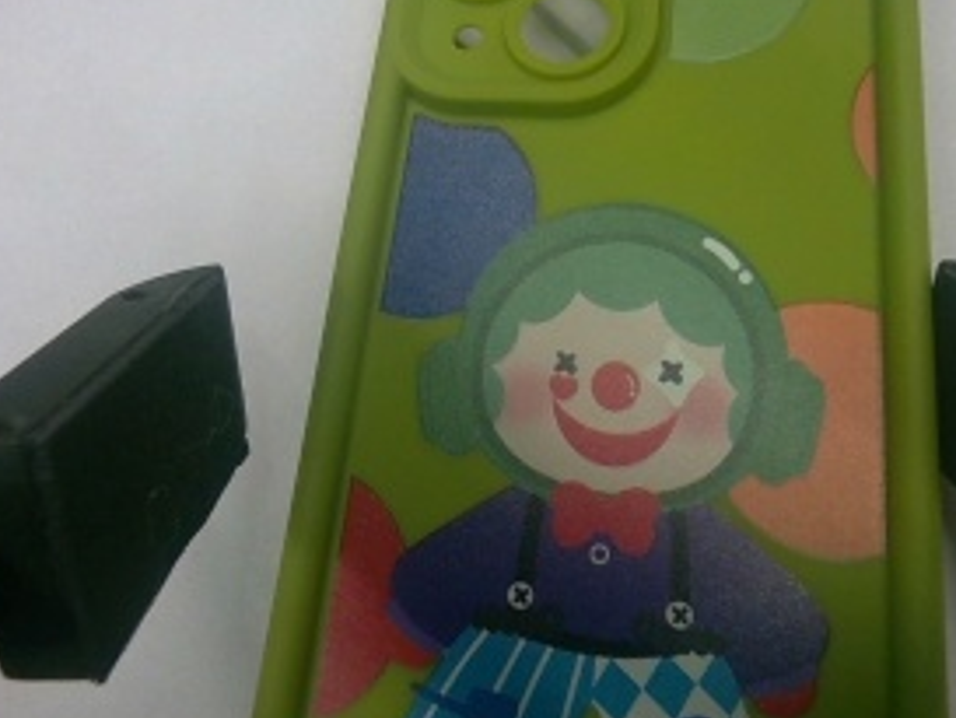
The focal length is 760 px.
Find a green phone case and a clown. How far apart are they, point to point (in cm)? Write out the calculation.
Green phone case: pixel (611, 544), depth: about 9.1 cm
Clown: pixel (611, 618), depth: about 8.8 cm
Gap across the image: about 0.8 cm
Depth gap = 9.1 - 8.8 = 0.3 cm
Total distance = sqrt(gap across the image^2 + depth gap^2) = sqrt(0.8^2 + 0.3^2) = 0.9 cm
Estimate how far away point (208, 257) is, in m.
0.12
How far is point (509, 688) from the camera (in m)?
0.09
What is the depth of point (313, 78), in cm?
12.4
